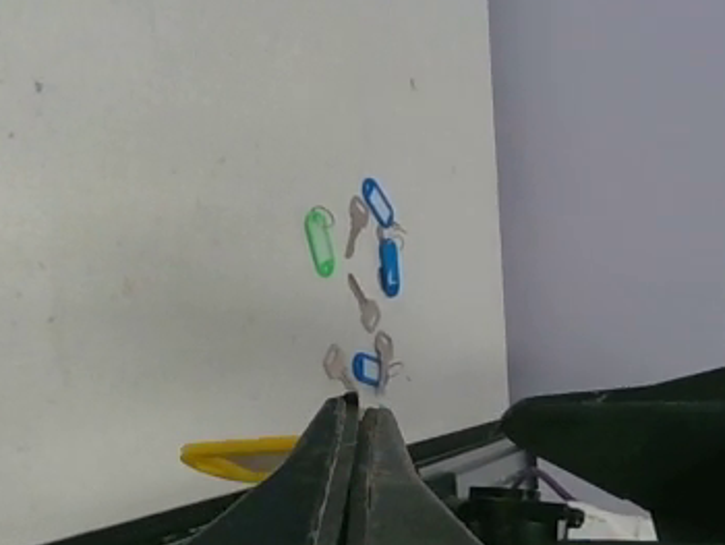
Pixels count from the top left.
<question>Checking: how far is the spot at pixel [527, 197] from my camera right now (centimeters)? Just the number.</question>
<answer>91.9</answer>
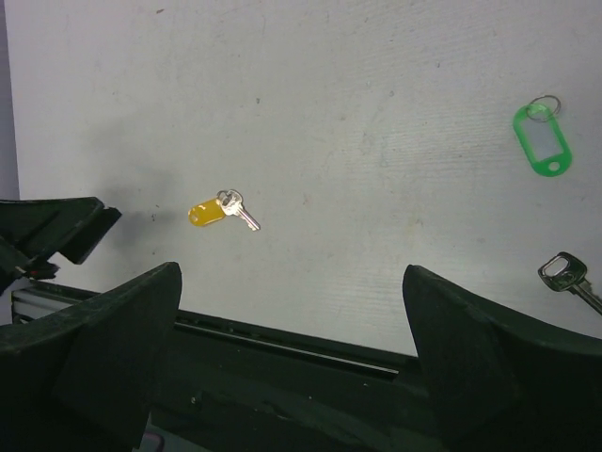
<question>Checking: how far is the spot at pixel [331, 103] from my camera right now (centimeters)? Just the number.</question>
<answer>31.4</answer>
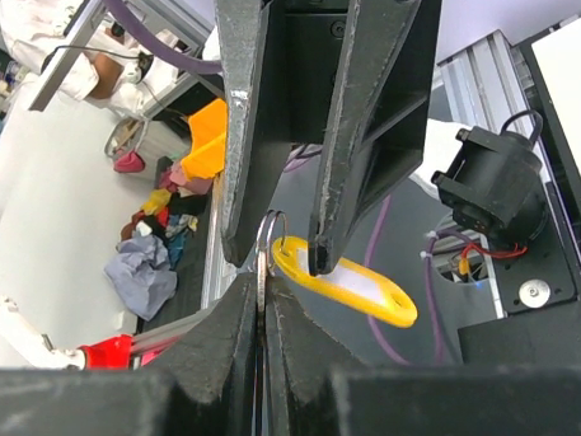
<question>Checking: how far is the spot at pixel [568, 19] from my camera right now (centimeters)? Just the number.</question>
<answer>66.1</answer>
